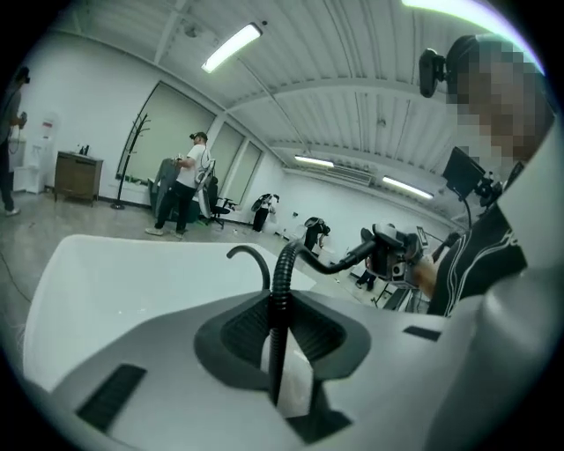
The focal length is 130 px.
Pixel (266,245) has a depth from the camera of 318 cm.
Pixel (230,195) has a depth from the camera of 358 cm.
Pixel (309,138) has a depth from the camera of 270 cm.
